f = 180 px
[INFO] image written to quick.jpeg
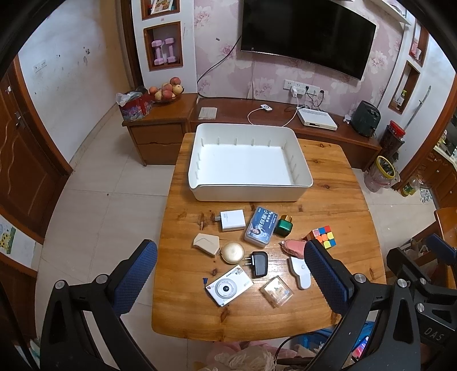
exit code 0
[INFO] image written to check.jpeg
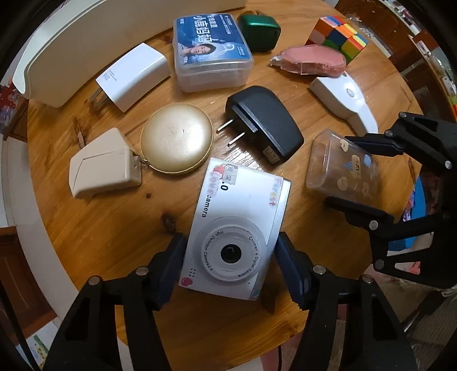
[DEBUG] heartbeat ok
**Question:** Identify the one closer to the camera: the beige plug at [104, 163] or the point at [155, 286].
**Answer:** point at [155, 286]

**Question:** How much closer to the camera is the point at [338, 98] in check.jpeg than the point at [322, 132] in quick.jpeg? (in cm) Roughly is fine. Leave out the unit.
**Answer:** 103

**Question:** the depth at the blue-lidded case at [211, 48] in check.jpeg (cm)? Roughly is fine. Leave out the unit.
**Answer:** 10

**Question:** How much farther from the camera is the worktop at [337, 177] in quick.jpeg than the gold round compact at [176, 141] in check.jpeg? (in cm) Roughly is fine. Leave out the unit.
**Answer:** 42

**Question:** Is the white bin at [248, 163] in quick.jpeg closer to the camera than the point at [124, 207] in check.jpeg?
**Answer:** nope

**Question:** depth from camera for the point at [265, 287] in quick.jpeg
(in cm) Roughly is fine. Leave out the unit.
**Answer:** 32

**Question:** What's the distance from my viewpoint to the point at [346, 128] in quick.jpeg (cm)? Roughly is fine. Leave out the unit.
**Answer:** 123

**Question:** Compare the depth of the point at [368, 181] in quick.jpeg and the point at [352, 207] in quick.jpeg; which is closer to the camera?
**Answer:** point at [352, 207] in quick.jpeg

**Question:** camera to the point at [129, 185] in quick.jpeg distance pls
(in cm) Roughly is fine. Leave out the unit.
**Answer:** 124

